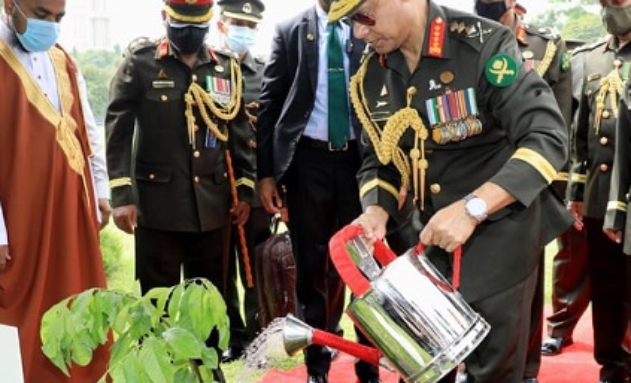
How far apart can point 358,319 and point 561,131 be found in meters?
0.76

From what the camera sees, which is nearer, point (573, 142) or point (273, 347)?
point (273, 347)

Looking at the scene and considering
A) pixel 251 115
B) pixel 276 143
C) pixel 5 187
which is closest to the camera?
pixel 5 187

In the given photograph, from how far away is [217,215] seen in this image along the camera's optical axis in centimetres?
408

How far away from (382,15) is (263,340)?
934mm

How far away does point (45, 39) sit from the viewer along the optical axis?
10.3ft

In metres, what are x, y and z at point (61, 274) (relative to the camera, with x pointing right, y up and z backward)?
(-0.91, -0.30, -3.23)

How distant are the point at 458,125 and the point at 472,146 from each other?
90mm

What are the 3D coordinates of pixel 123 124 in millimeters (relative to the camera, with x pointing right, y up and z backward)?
(-841, 292, -3956)

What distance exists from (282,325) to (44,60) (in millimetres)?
1613

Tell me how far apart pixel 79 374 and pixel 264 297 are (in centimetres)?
119

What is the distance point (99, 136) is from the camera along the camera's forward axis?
3.50 metres

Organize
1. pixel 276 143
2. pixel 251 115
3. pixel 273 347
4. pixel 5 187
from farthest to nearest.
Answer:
1. pixel 251 115
2. pixel 276 143
3. pixel 5 187
4. pixel 273 347

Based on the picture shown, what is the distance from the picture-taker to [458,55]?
7.96ft

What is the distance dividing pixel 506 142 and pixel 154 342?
44.1 inches

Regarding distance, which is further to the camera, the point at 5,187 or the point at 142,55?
the point at 142,55

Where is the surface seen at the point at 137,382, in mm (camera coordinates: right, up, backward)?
(-384, -413, -1922)

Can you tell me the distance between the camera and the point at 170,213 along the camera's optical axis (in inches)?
158

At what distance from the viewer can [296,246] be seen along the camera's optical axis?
3.91 m

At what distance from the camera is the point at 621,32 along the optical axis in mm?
3818

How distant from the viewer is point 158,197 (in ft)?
13.2

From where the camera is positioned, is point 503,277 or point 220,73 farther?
point 220,73

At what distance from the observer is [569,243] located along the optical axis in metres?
4.46
